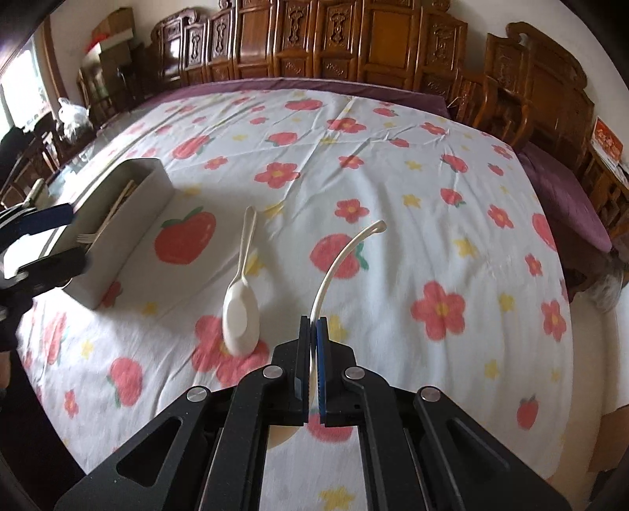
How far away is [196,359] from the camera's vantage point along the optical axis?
17.1 centimetres

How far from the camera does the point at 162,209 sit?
0.877 ft

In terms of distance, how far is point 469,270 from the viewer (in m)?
0.209

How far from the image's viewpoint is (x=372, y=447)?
0.047 meters

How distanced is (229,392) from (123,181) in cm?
38.1

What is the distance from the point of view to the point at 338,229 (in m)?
0.239

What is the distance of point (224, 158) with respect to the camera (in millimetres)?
323

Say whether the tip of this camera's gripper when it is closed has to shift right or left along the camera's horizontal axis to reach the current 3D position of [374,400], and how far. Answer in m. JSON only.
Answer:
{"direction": "right", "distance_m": 0.018}

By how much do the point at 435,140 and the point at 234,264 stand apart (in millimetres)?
387

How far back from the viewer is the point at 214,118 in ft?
1.382

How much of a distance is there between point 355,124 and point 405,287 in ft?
1.043

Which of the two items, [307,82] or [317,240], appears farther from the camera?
[307,82]

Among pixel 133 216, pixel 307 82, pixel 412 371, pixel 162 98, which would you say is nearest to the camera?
pixel 412 371

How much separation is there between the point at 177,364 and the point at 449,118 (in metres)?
0.995

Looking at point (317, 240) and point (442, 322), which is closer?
point (442, 322)

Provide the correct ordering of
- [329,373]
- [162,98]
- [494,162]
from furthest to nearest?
[162,98] → [494,162] → [329,373]

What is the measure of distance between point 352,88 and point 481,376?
1.049 metres

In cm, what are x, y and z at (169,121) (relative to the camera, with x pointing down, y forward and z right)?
(-37.0, 46.0, -36.9)

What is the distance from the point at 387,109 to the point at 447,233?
1.142 feet

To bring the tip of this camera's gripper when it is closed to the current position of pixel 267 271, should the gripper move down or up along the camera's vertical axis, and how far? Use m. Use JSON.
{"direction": "up", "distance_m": 0.031}

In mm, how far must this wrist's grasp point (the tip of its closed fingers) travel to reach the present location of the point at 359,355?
63

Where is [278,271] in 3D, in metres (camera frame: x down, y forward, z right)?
(0.006, 0.214, -0.031)

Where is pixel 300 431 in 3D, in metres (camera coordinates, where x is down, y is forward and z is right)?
(0.118, 0.143, -0.009)

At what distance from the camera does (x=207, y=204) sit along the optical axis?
26.7cm

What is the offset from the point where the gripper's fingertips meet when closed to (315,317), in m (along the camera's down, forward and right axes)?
(-0.009, -0.003, 0.000)

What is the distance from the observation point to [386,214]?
9.79 inches

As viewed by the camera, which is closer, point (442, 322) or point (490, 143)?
point (442, 322)
